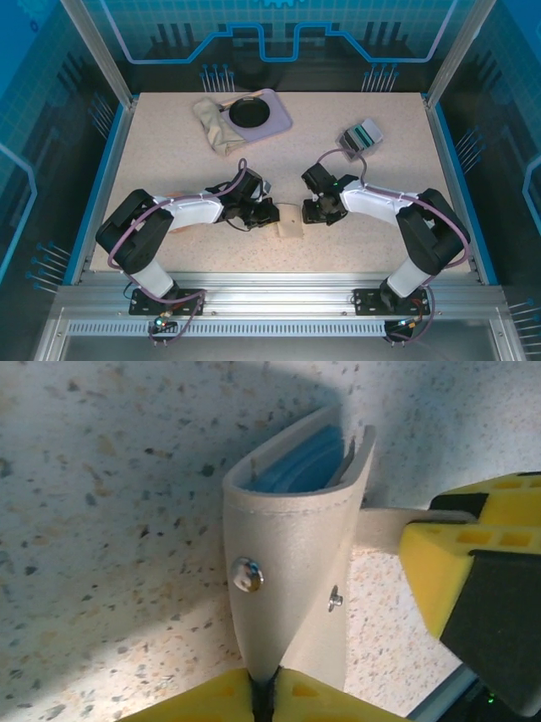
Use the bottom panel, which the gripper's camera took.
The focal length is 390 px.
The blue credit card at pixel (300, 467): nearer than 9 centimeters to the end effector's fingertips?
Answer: Yes.
